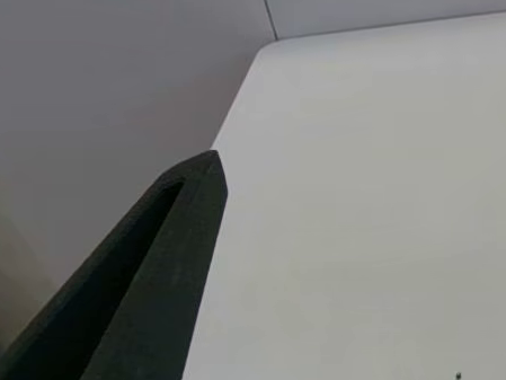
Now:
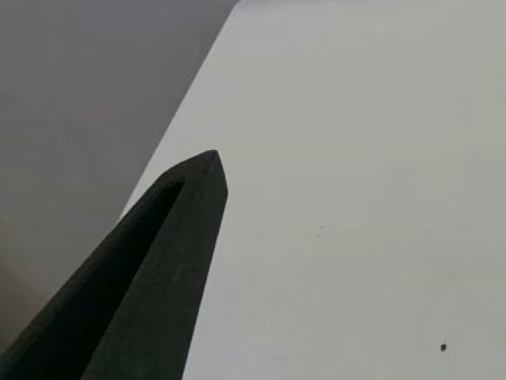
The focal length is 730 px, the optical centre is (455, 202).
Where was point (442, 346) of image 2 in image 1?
[457, 375]
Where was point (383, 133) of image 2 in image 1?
[399, 177]
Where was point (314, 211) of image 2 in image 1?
[337, 250]
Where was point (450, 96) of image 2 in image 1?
[460, 141]
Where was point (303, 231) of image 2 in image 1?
[327, 269]
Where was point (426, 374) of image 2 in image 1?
out of view
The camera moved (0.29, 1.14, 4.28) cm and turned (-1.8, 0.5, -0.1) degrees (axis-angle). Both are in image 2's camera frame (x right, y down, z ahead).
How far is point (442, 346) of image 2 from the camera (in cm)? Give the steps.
In image 1: (457, 375)
Lens distortion: small
Without the rotation = (457, 375) rotated by (1.8, -0.5, 0.1) degrees = (450, 351)
Shift in x = 450 − 442 = 8 px, too small to triangulate
Estimated depth ≈ 36.8 cm
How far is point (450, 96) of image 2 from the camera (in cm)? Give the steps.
In image 1: (460, 141)
Lens distortion: small
Without the rotation = (460, 141) rotated by (1.8, -0.5, 0.1) degrees = (454, 118)
Shift in y = 118 − 96 = 22 px
Pixels from centre = 118 − 202 = -84 px
Depth = (focal length × move down − pixels from centre × move ahead) ÷ shift = (730 × 1.14 − (-84) × 4.28) ÷ 22 = (832.2 − (-359.52)) ÷ 22 = 1191.72 ÷ 22 = 54.2 cm
